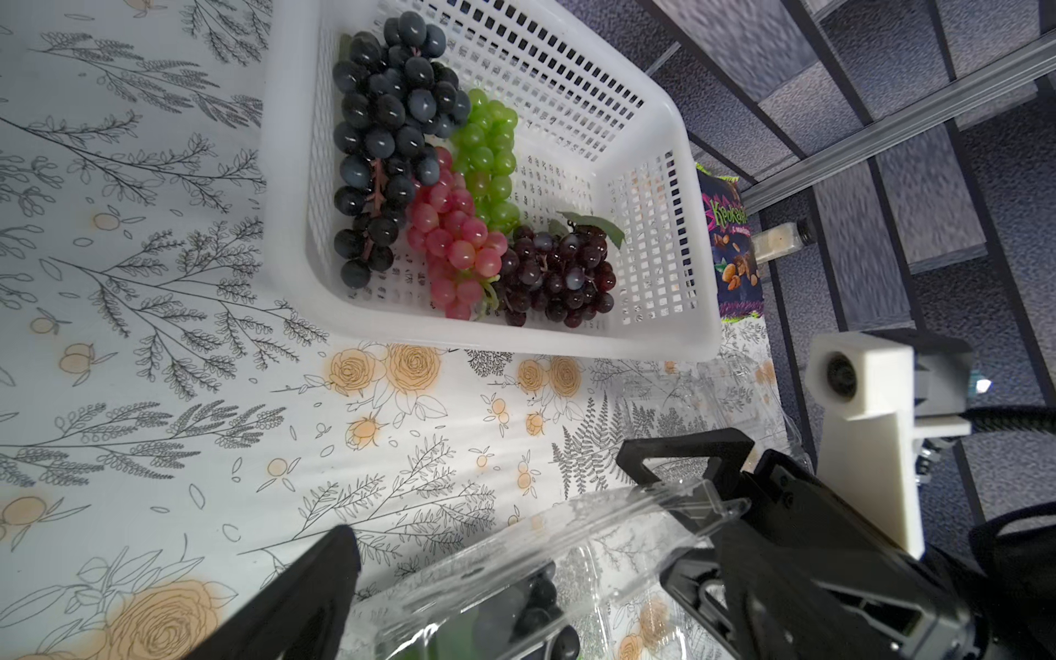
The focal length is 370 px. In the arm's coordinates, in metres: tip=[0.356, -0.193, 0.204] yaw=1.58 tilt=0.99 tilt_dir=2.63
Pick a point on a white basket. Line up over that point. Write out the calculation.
White basket: pixel (603, 147)
Going straight down, the gripper lands at: (357, 496)
Offset right in the image ≈ 0.197 m
Offset up in the image ≈ 0.334 m
Image right, in the arm's axes = (cos(yaw), sin(yaw)) = (cos(1.58), sin(1.58)) = (-0.009, 1.000)
Image up, in the arm's axes = (-sin(yaw), cos(yaw)) = (-1.000, -0.009)
Move = offset right · image right + offset up · image up = 0.197 · (-0.009, 1.000) + 0.334 · (-1.000, -0.009) = (-0.336, 0.194) m
Goal = tip + move = (0.356, -0.193) + (-0.336, 0.194) = (0.020, 0.001) m
Length of the move = √((-0.336)² + 0.194²) = 0.388 m
Lined up before moving (within 0.02 m)? 0.388 ≥ 0.02, so no
